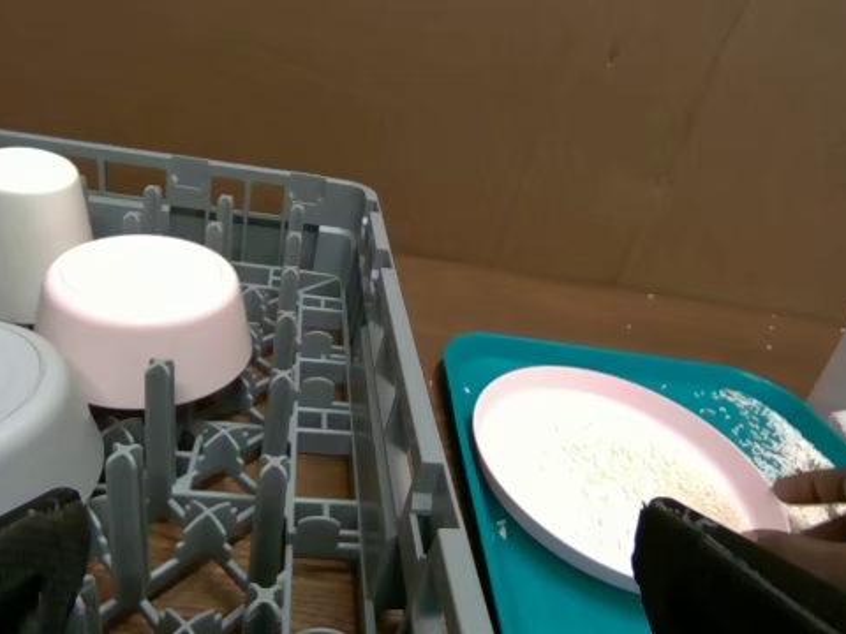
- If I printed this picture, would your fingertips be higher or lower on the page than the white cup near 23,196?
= Lower.
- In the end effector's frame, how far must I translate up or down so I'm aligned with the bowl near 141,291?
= 43 mm down.
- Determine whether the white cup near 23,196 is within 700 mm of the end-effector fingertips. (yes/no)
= Yes.
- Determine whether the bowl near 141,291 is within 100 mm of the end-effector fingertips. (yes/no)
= No.
